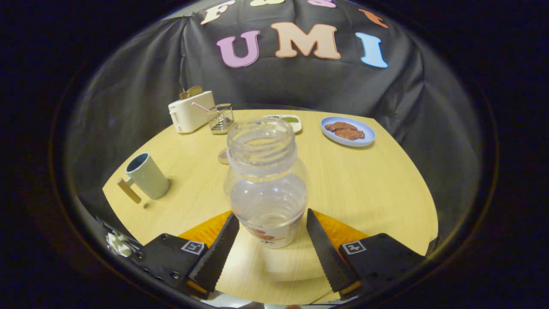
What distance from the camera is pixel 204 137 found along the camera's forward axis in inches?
18.36

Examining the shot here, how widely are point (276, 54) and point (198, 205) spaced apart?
827 mm

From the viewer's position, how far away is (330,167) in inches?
12.08

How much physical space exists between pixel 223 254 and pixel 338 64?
0.838 metres

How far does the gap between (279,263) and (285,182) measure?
167 mm

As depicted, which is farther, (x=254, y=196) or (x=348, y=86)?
(x=348, y=86)

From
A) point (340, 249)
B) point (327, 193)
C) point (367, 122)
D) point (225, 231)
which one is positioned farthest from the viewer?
point (367, 122)

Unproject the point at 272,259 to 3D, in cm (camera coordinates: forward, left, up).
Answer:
(15.7, 0.8, -16.8)

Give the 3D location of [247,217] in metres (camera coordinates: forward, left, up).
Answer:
(0.094, 0.022, -0.048)

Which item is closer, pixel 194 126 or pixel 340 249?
pixel 340 249

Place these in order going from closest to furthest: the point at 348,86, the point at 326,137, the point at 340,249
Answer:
the point at 340,249 → the point at 326,137 → the point at 348,86

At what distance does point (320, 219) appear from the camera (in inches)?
4.82

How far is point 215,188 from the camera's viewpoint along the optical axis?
0.904ft

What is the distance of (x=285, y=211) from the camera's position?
0.305ft

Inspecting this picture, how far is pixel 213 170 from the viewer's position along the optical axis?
32.2cm

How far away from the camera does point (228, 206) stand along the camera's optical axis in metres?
0.239

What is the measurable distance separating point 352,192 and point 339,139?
0.615 ft

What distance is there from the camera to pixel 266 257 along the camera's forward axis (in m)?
0.160

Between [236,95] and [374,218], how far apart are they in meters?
0.954

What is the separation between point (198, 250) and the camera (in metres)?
0.058

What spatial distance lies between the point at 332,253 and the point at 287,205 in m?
0.052

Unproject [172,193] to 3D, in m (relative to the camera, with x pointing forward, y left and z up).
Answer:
(0.263, 0.257, -0.093)

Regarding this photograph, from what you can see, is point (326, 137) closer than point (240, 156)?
No
